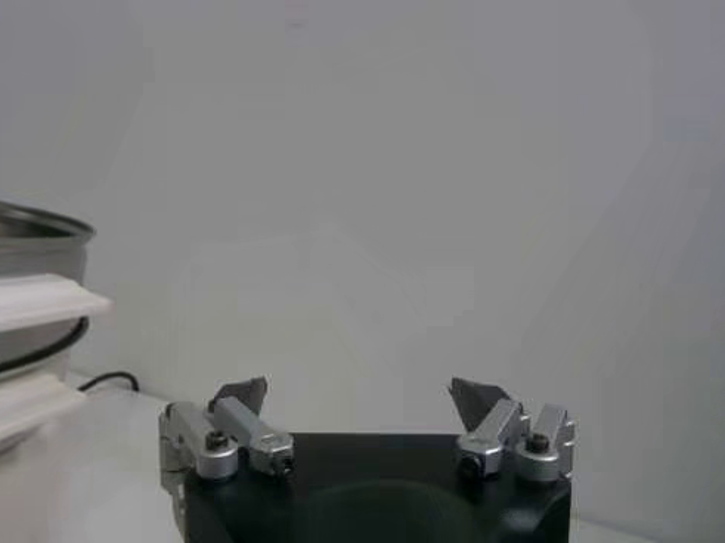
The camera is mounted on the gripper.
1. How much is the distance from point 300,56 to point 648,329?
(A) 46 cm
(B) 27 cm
(A)
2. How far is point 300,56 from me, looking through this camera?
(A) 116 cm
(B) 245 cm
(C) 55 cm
(C)
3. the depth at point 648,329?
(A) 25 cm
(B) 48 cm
(B)
